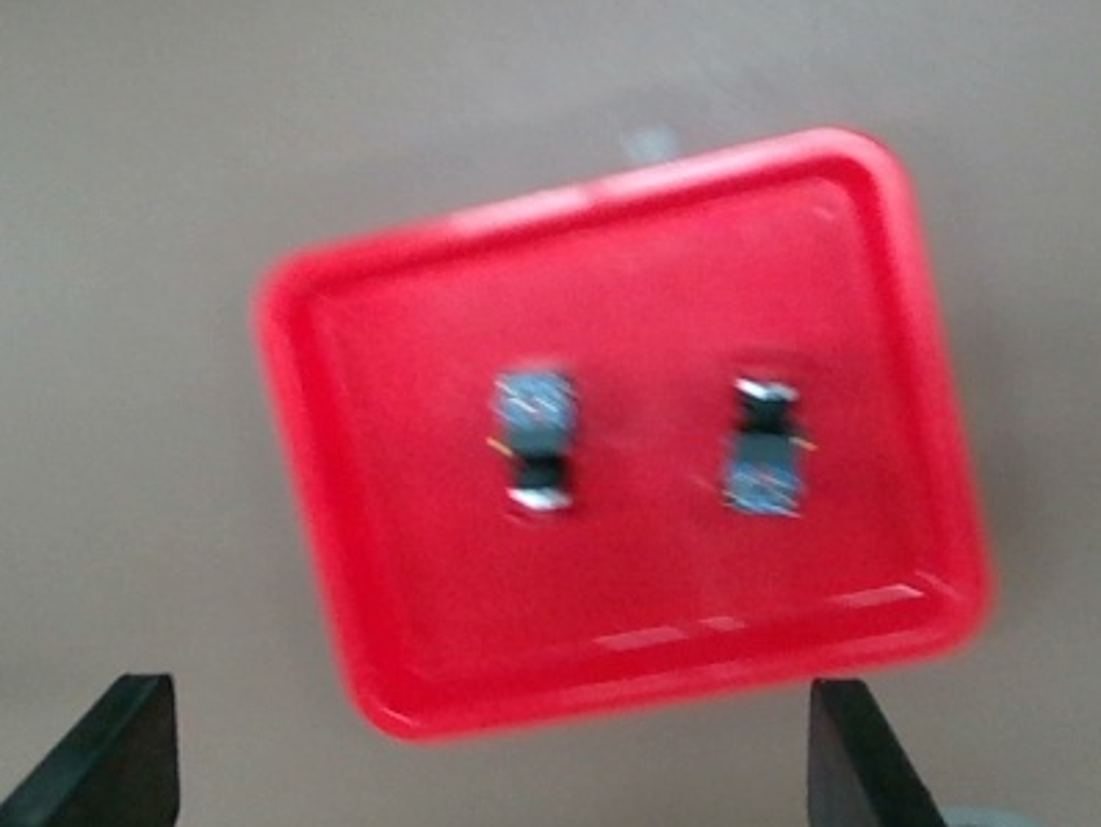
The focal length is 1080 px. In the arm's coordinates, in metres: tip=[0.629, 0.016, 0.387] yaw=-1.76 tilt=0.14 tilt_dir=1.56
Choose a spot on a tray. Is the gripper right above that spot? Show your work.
Tray: pixel (388, 535)
Going straight down, the gripper lands at: (651, 326)
Error right in the picture ≈ -0.146 m
Error up in the picture ≈ -0.115 m
Picture right, in the arm's axes = (cos(yaw), sin(yaw)) = (cos(-1.76), sin(-1.76)) = (-0.188, -0.982)
Picture up, in the arm's axes = (-sin(yaw), cos(yaw)) = (0.982, -0.188)
Move = error right · picture right + error up · picture up = -0.146 · (-0.188, -0.982) + (-0.115) · (0.982, -0.188) = (-0.085, 0.165) m
Goal = tip + move = (0.629, 0.016) + (-0.085, 0.165) = (0.544, 0.181) m
Length of the move = √((-0.085)² + 0.165²) = 0.186 m
Lined up (within 0.02 m)? 0.186 ≥ 0.02, so no
